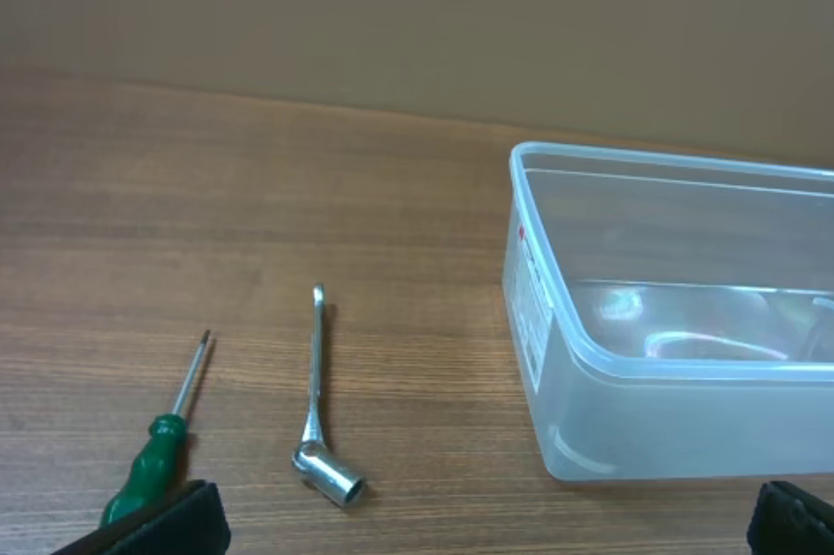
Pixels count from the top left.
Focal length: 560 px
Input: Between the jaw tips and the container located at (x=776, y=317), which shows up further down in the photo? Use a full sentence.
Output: The jaw tips are further down in the photo.
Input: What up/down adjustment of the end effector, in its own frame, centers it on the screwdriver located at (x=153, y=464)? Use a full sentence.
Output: The up/down offset of the screwdriver located at (x=153, y=464) from the tool axis, in the gripper's own frame, is 0.094 m down.
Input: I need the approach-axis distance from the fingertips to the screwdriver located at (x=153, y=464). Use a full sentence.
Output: To be level with the screwdriver located at (x=153, y=464), the gripper must still advance 0.115 m.
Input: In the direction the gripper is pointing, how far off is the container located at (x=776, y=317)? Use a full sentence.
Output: Projected onto the approach axis, the distance from the fingertips to the container located at (x=776, y=317) comes to 0.299 m.
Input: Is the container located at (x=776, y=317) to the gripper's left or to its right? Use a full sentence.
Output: Horizontally, the container located at (x=776, y=317) is offset from the gripper to the right.
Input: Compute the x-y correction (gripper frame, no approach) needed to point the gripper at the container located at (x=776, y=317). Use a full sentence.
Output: To line the gripper up with the container located at (x=776, y=317) in its own frame, it should move 0.211 m right and 0.114 m down.
